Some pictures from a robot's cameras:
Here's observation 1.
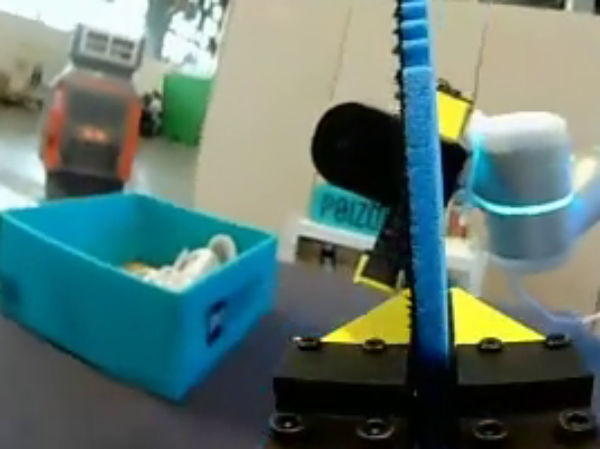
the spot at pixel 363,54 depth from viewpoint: 245 centimeters
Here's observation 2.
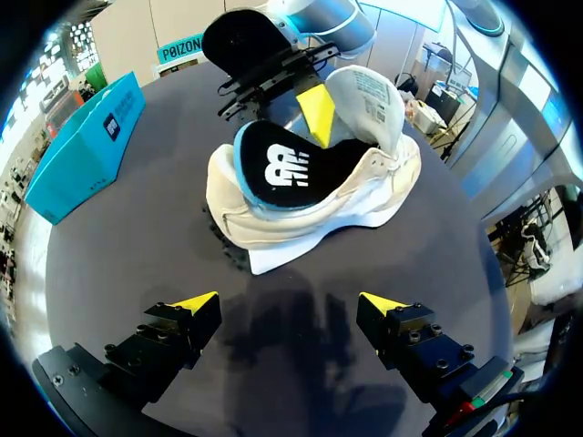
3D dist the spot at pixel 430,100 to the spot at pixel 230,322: 272 centimeters
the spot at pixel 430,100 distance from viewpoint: 150 centimeters
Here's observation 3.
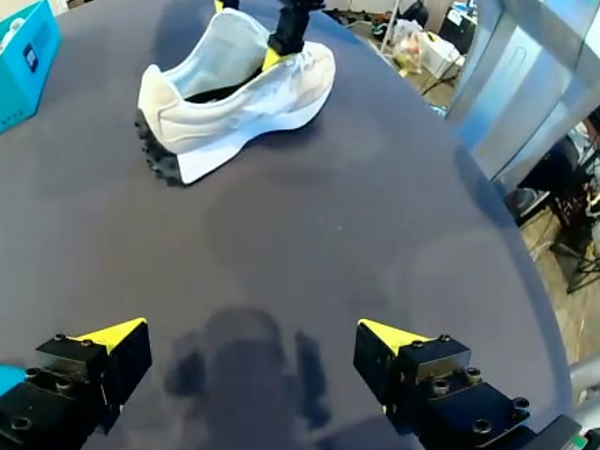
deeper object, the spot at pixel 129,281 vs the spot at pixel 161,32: the spot at pixel 161,32
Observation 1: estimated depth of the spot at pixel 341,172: 35 centimeters
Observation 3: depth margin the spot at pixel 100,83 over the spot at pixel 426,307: 8 centimeters
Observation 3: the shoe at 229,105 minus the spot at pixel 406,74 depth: -162 centimeters
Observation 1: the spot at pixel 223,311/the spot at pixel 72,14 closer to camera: the spot at pixel 223,311
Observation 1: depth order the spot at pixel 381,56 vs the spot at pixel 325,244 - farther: the spot at pixel 381,56
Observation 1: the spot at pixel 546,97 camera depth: 198 centimeters
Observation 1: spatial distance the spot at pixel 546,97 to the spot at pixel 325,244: 127 centimeters
